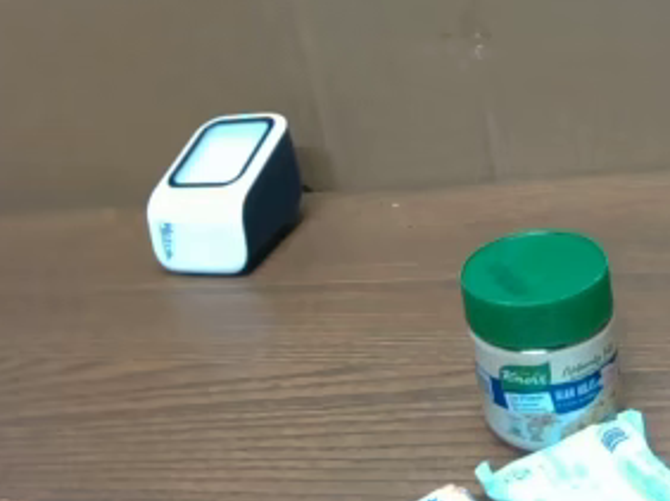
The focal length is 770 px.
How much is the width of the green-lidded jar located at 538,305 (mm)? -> 60 millimetres
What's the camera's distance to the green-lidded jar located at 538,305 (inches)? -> 12.4 inches
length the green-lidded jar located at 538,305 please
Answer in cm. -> 9.3 centimetres
